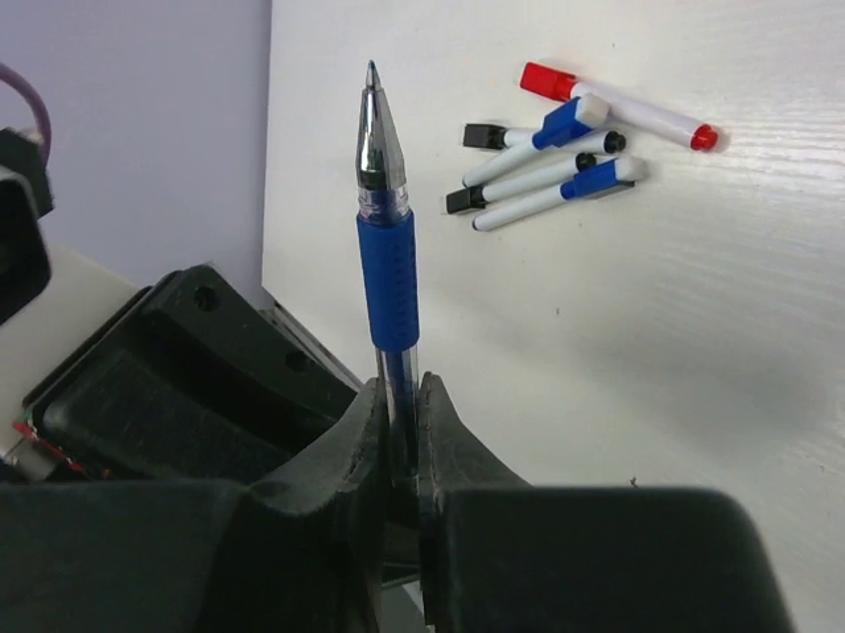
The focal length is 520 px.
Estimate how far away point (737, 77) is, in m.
0.184
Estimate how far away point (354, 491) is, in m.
0.070
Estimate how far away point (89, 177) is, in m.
0.569
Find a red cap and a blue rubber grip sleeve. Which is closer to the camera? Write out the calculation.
Red cap: pixel (547, 82), depth: about 24.3 cm
Blue rubber grip sleeve: pixel (388, 247), depth: about 9.5 cm
Depths: 9.5 < 24.3
Answer: blue rubber grip sleeve
